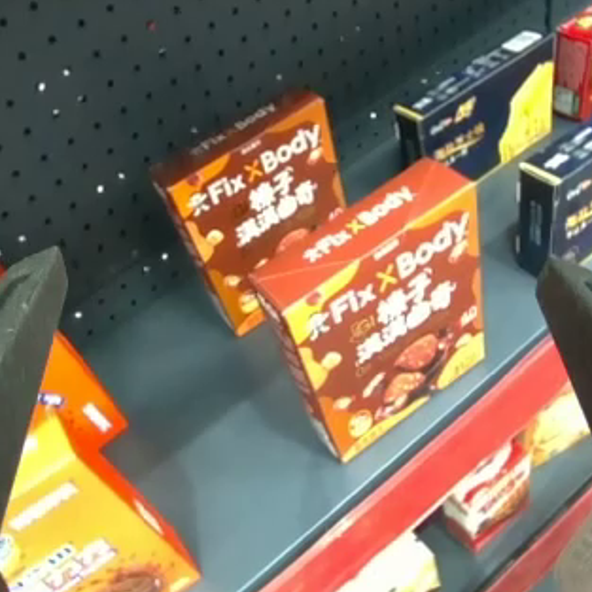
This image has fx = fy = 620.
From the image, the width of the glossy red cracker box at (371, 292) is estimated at 14.7 cm.
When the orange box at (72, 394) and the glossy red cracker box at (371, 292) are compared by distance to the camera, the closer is the glossy red cracker box.
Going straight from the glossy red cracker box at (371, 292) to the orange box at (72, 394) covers 26.1 cm.
